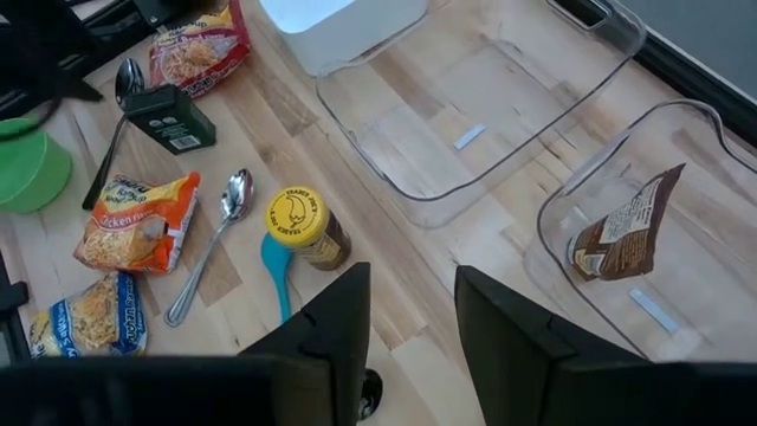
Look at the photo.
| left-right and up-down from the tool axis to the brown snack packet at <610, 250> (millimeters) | right 167, then down 72 |
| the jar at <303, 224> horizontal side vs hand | left |
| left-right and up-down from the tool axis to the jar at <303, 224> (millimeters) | left 69, then down 55 |
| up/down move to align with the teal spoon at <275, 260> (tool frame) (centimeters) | down 12.6 |
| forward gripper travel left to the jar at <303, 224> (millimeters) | 180 |
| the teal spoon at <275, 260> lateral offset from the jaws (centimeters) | left 11.8 |
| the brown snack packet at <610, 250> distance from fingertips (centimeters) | 24.8 |
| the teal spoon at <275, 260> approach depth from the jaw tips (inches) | 10.1 |
